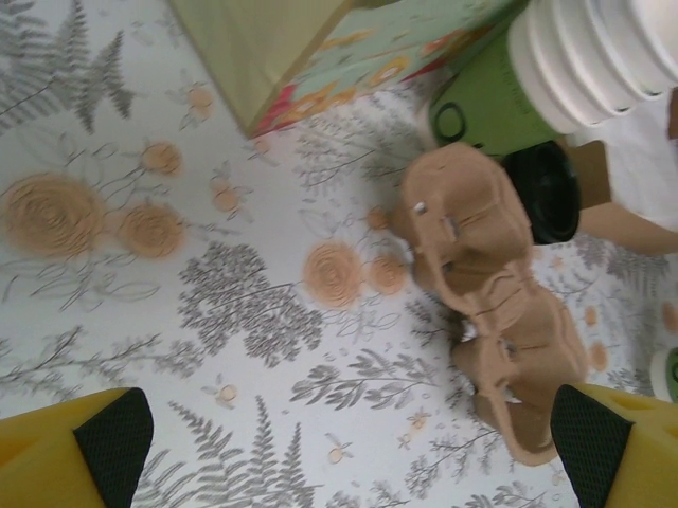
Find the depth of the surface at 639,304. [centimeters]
45.8 centimeters.
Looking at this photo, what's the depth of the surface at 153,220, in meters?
0.207 meters.
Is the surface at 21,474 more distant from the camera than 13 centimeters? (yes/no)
No.
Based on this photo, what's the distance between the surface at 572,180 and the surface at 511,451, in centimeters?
24.4 centimeters.
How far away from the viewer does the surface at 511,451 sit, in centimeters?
24.7 centimeters.
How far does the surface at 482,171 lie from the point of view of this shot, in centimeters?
28.8 centimeters.
